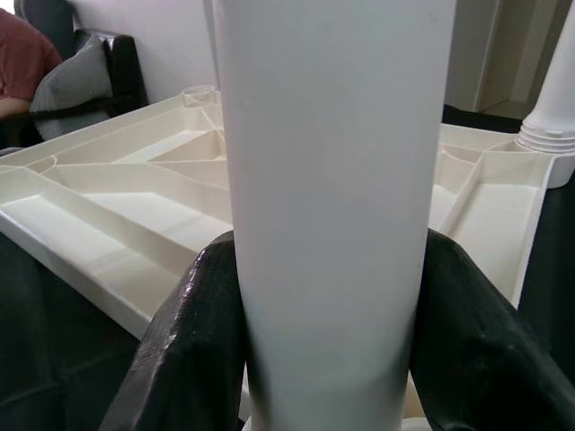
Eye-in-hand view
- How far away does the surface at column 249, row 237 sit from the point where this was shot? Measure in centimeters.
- Looks like 6.3 cm.
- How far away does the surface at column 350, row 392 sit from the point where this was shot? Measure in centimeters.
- Looks like 6.8 cm.
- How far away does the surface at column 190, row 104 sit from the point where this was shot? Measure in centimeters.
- Looks like 49.5 cm.
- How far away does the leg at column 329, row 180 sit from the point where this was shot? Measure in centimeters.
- Looks like 5.5 cm.
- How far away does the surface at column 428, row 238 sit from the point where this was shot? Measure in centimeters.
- Looks like 7.3 cm.
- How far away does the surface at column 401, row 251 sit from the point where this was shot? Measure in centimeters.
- Looks like 6.1 cm.
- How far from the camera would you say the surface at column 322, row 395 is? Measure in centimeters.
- Approximately 6.7 cm.
